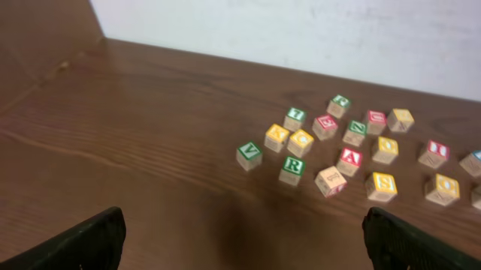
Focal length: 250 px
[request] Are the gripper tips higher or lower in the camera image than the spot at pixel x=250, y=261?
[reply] higher
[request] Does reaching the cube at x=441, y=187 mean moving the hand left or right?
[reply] right
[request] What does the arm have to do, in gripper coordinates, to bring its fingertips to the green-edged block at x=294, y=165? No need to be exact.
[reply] right 8 cm; down 13 cm; forward 24 cm
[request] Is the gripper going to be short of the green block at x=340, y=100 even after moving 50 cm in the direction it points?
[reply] no
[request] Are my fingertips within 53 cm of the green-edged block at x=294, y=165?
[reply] yes
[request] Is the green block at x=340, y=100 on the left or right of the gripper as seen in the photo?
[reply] right
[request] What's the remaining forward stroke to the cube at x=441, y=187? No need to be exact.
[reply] 21 cm
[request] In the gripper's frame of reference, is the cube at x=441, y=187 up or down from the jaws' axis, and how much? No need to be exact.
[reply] down 15 cm
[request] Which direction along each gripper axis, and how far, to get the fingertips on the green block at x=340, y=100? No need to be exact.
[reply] right 19 cm; down 7 cm; forward 38 cm
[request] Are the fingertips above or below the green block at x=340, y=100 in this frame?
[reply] below
